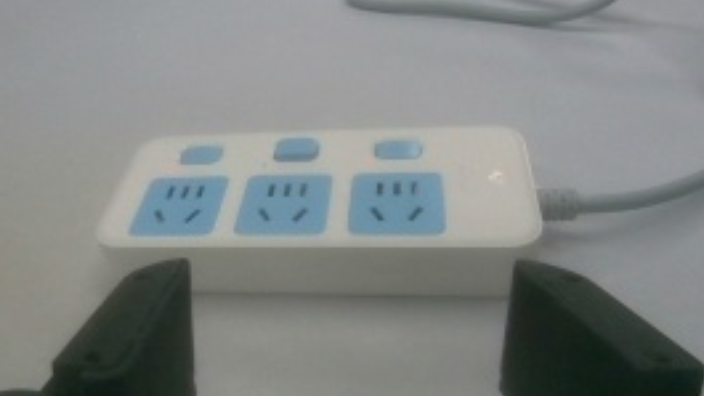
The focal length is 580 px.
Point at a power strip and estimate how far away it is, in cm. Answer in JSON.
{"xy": [352, 211], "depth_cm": 21.1}
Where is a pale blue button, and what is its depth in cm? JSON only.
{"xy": [298, 147], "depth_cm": 23.8}
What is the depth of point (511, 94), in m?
0.300
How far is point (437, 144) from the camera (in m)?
0.233
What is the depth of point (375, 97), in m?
0.312
